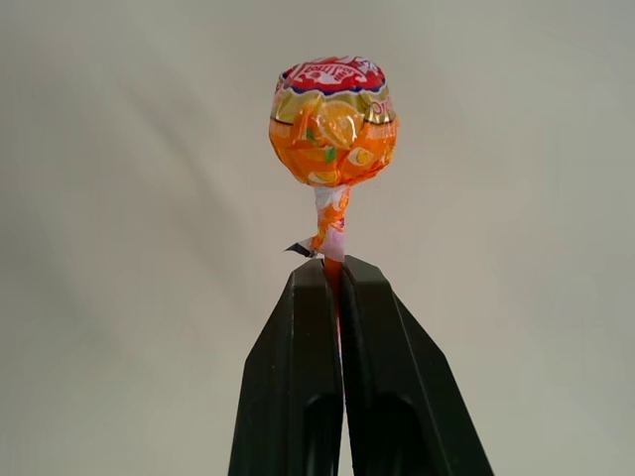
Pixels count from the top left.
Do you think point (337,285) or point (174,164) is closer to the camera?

Point (337,285)

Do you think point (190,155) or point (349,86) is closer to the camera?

Point (349,86)

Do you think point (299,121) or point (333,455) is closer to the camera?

Point (333,455)

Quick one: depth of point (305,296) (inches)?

~3.0 inches

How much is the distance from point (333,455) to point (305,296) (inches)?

~1.1 inches

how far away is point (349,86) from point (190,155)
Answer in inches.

~4.0 inches

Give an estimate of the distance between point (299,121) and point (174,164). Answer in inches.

~3.9 inches

